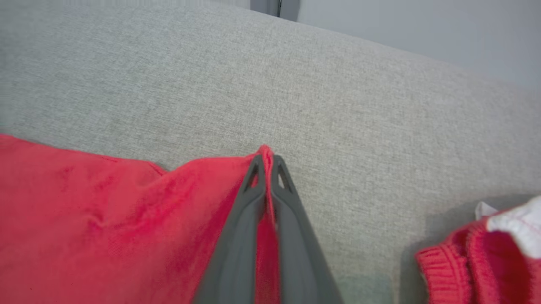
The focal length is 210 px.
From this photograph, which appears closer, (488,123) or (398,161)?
(398,161)

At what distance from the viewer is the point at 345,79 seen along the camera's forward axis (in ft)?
0.554

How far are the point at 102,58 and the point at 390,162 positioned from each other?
0.228 meters

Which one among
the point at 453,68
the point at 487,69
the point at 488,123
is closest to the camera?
the point at 488,123

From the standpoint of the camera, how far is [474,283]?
0.312 feet

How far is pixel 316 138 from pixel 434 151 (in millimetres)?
90

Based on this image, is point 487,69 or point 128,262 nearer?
point 128,262

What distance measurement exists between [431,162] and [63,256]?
0.756 ft

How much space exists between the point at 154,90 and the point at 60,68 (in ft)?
0.254

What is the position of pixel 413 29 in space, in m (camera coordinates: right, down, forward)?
(0.294, -0.247, 0.407)

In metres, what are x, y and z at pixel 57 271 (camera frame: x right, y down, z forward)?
(-0.106, 0.061, 0.098)

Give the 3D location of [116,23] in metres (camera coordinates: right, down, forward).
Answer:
(-0.132, -0.111, 0.174)

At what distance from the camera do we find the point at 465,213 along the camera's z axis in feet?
0.438

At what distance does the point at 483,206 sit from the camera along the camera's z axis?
11.5 cm

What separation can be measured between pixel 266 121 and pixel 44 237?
140mm

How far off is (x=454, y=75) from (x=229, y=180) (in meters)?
0.230

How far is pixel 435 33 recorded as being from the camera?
400mm

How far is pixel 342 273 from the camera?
11.4cm

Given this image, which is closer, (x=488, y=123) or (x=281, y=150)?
(x=281, y=150)

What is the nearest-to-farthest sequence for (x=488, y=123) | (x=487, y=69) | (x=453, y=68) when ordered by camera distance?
(x=488, y=123) → (x=453, y=68) → (x=487, y=69)

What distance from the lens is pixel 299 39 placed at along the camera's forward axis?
187 mm

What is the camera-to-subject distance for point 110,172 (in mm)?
119

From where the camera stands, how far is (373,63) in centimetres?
18.2
